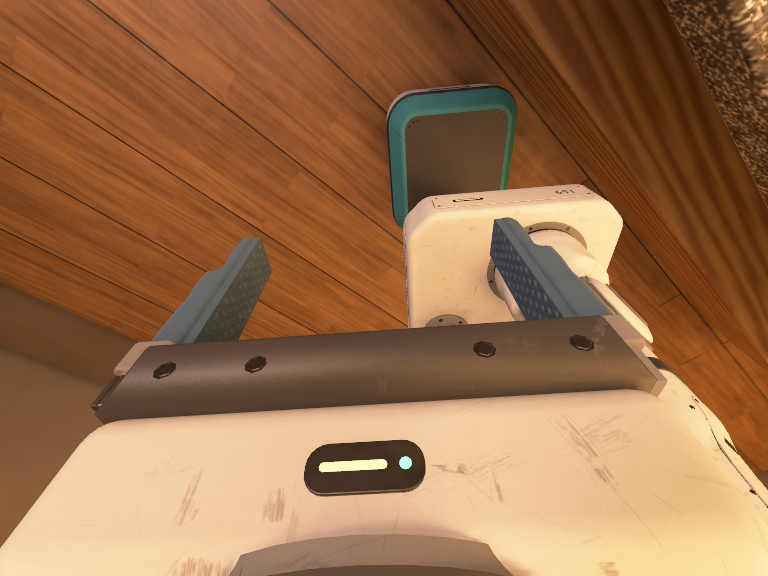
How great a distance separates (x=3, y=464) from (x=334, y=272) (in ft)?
5.736

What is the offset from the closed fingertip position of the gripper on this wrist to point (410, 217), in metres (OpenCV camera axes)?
(0.049, -0.101, 0.406)

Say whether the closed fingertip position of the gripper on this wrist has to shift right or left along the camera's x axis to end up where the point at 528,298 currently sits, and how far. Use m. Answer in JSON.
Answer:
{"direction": "right", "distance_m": 0.056}

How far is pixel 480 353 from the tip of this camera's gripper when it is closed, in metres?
0.102

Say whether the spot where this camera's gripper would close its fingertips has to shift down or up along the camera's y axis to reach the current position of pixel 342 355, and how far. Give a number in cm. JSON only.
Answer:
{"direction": "down", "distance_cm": 3.6}

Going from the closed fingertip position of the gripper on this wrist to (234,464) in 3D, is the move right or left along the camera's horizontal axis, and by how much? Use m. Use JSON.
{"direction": "left", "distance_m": 0.022}

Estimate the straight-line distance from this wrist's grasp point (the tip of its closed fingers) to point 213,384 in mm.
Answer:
107

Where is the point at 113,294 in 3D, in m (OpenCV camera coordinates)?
(-1.478, 0.036, 1.795)

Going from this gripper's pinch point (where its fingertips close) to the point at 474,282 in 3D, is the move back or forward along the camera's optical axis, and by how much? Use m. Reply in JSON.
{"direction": "forward", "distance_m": 0.416}

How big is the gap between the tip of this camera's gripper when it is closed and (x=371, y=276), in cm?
159.3

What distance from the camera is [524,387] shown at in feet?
0.206

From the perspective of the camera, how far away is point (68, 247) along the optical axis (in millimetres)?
1625

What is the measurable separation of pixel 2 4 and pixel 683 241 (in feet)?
8.144

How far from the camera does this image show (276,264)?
1.701 meters

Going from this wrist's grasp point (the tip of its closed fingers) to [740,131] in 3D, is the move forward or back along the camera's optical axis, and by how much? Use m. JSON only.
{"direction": "forward", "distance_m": 0.287}

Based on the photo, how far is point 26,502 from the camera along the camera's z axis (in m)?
1.483

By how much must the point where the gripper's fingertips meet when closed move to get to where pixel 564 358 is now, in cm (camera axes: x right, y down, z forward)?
(4.0, 3.5, -9.5)

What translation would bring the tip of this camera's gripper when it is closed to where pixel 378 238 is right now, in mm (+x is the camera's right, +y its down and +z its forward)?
(-24, -224, 1461)

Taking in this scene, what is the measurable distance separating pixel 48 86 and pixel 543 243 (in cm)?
180.9

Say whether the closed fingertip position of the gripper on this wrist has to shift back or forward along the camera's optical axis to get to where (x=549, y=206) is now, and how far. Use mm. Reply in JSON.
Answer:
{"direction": "forward", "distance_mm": 340}
